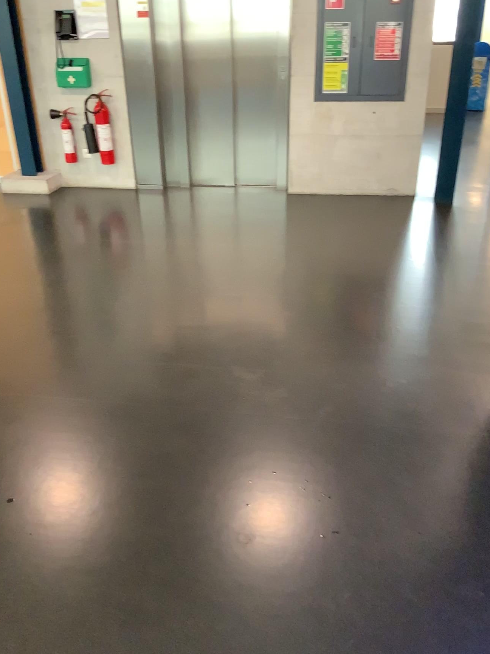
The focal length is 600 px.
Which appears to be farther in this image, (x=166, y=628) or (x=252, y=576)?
(x=252, y=576)

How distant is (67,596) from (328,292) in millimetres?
2432

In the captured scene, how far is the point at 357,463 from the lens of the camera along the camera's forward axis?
7.66 feet

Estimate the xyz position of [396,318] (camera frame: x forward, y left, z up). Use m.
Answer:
(3.43, -0.86, 0.05)

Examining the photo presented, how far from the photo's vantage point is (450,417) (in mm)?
2577

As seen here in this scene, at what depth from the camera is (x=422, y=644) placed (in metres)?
1.66

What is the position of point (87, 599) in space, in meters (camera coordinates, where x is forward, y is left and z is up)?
(1.80, 0.47, -0.81)

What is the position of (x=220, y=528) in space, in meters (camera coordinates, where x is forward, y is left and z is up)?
(2.05, 0.08, -0.68)

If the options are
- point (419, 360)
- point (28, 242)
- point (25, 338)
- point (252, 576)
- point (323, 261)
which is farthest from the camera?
point (28, 242)

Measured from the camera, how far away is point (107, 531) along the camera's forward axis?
204cm

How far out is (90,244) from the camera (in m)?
4.64

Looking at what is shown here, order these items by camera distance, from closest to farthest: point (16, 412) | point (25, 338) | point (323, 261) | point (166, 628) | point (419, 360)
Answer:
point (166, 628) < point (16, 412) < point (419, 360) < point (25, 338) < point (323, 261)

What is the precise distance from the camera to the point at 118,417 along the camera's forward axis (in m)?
2.63

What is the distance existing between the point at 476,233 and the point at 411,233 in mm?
499

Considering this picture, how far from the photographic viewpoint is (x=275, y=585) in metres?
1.84

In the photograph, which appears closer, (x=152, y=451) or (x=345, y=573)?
(x=345, y=573)

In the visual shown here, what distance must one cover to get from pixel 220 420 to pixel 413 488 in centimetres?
84

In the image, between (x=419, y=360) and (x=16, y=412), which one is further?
(x=419, y=360)

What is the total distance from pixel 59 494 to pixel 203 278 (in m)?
2.07

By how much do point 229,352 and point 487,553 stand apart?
5.19 ft

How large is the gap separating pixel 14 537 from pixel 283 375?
139 centimetres

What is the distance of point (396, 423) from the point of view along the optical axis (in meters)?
2.55

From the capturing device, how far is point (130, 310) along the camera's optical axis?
360cm
